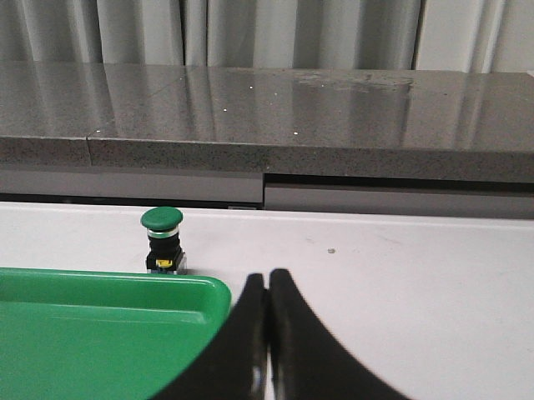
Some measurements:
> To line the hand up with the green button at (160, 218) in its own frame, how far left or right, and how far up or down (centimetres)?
10.1 left, then 8.8 down
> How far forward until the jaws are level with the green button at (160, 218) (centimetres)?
24.9
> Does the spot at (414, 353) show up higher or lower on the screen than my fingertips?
lower
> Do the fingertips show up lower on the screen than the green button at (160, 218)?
yes
